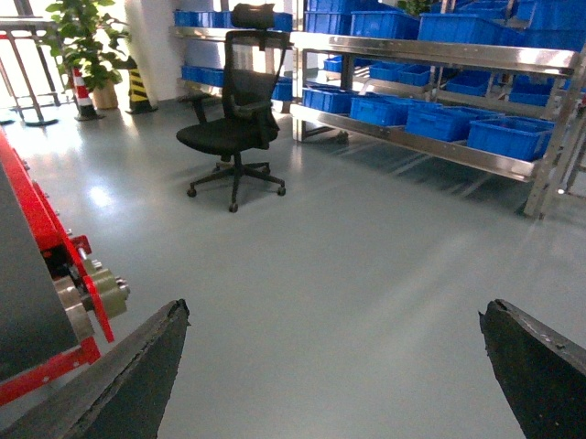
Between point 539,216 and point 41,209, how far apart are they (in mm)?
2460

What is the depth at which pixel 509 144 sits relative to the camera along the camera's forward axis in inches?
79.79

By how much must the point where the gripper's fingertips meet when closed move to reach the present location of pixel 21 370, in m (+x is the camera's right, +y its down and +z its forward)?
(-0.326, 0.143, 0.317)

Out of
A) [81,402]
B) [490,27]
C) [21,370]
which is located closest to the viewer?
[81,402]

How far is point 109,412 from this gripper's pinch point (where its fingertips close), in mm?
57

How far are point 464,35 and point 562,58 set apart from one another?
51.7 cm

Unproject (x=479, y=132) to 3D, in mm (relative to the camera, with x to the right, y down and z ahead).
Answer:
(1037, -546, 2120)

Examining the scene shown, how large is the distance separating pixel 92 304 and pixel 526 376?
501mm

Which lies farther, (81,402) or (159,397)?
(159,397)

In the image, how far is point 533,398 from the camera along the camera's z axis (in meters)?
0.081

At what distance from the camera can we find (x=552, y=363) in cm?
7.6

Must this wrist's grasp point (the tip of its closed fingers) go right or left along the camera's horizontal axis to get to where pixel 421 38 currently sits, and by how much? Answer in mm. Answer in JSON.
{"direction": "right", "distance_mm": 718}

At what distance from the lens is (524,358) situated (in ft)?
0.272

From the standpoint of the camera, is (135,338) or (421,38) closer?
(135,338)

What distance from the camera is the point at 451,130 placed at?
2.294m

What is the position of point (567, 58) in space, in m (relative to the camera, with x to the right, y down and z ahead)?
(1.244, -0.785, 1.710)

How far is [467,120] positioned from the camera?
2375 millimetres

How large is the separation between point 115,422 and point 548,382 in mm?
87

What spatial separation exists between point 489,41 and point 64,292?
251.1 centimetres

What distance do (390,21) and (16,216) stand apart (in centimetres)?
230.8

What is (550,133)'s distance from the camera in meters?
2.084

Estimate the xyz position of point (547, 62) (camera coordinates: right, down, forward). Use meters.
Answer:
(1.190, -0.791, 1.767)

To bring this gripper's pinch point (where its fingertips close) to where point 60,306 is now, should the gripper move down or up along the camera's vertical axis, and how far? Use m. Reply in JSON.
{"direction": "down", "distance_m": 0.074}

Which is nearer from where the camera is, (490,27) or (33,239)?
(33,239)

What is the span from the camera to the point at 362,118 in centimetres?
262.3

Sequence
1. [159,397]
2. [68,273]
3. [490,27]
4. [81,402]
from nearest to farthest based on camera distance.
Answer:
[81,402] → [159,397] → [68,273] → [490,27]

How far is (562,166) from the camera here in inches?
79.83
